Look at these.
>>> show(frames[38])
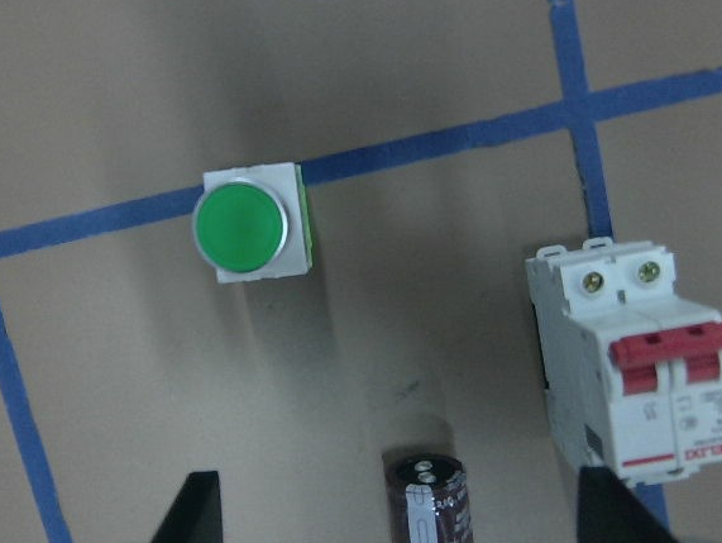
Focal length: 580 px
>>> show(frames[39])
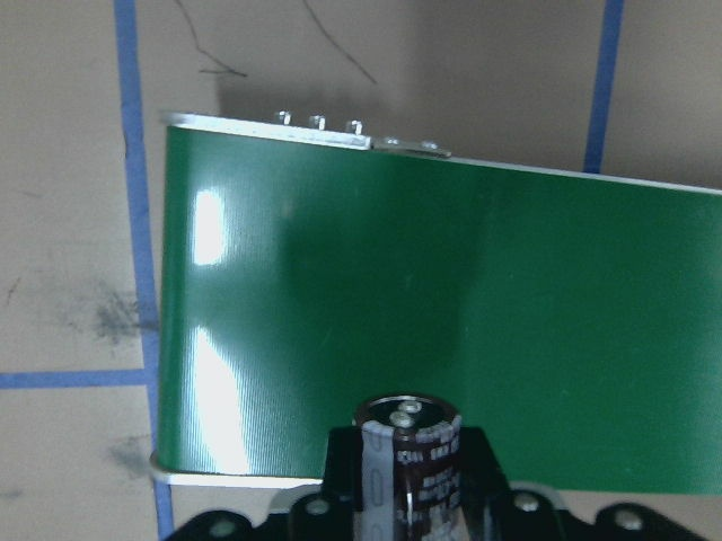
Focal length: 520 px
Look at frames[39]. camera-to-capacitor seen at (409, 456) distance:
14 cm
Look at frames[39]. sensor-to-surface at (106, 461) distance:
31 cm
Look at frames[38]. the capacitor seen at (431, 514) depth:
21 cm
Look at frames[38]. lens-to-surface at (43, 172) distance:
22 cm
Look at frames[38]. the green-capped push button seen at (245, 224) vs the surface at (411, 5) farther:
The surface at (411, 5)
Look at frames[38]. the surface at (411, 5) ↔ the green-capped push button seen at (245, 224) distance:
11 cm
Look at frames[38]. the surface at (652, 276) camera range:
19 cm
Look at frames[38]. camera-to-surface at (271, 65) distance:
22 cm
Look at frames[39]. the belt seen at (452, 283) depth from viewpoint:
22 cm
